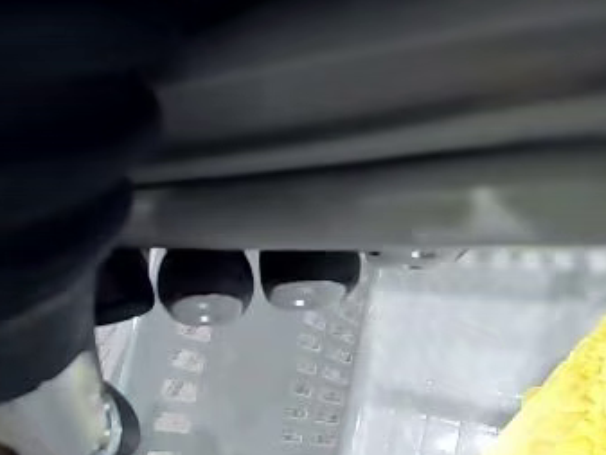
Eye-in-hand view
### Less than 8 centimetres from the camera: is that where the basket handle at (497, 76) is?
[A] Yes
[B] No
A

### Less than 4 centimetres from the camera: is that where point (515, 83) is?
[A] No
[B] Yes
A

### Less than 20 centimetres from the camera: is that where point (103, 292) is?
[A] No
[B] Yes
B

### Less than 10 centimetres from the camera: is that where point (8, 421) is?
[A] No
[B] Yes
B

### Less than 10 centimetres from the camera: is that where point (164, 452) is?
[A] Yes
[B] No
B

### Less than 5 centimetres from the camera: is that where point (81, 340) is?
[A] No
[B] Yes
A

